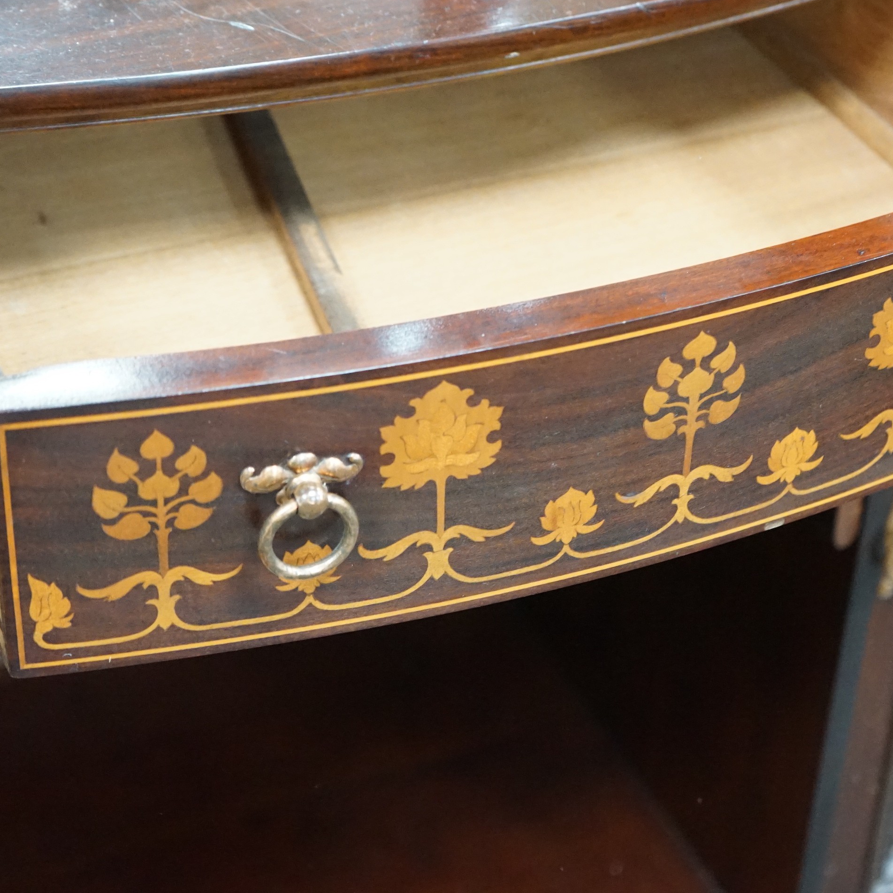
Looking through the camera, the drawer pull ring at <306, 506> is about 1.19 m away.
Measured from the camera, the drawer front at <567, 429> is 1.24 m away.
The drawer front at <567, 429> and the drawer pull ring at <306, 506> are 0.13 m apart.
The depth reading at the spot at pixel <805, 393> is 1.29 m.
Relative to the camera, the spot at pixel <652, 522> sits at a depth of 1.29 m.
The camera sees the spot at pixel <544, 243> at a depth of 1.45 m.
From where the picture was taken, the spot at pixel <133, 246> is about 1.41 m away.
